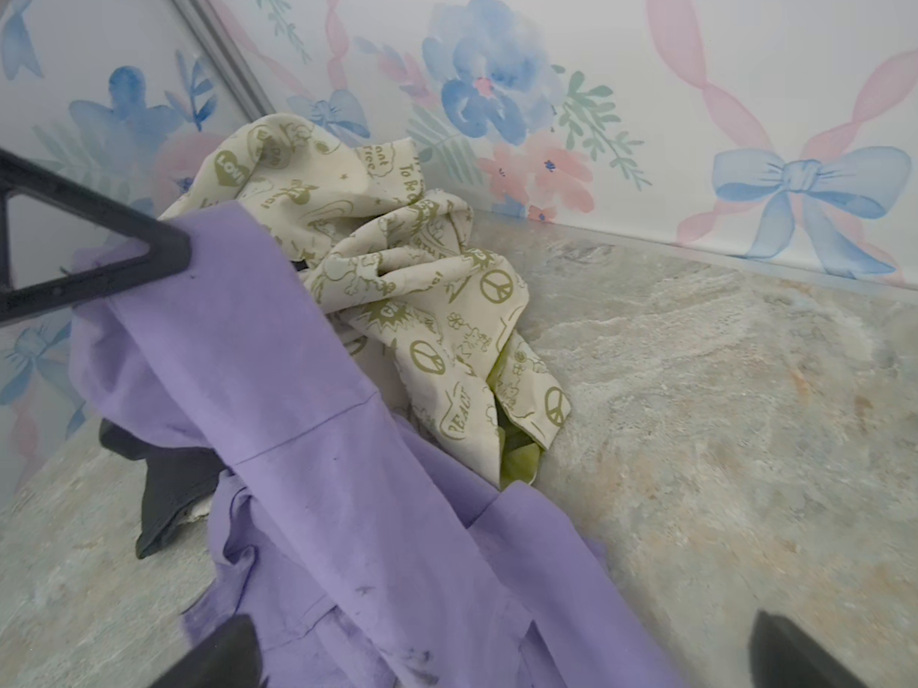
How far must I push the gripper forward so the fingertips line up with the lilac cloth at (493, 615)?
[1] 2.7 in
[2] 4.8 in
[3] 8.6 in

[2]

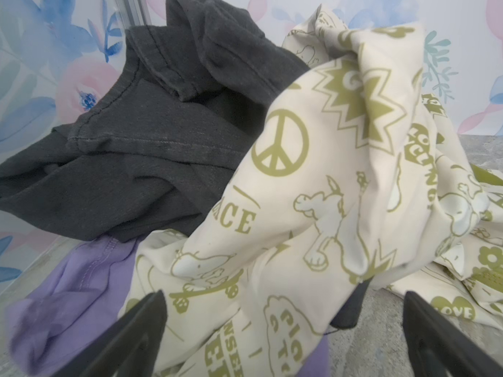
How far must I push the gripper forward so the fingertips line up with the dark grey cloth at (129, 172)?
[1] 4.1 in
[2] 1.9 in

[1]

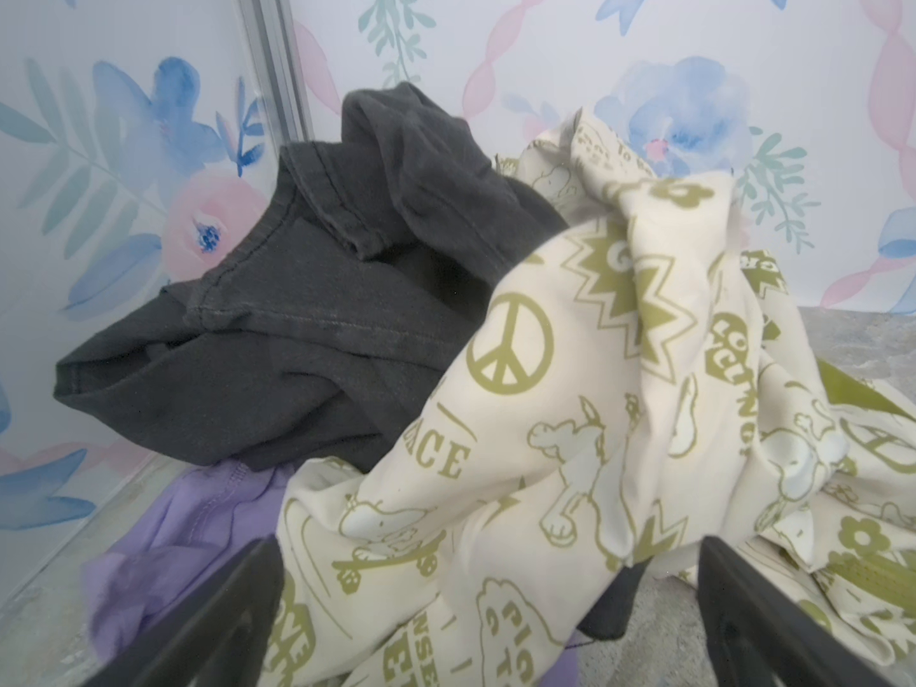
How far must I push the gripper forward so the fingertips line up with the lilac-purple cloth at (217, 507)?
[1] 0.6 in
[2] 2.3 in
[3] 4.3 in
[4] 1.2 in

[3]

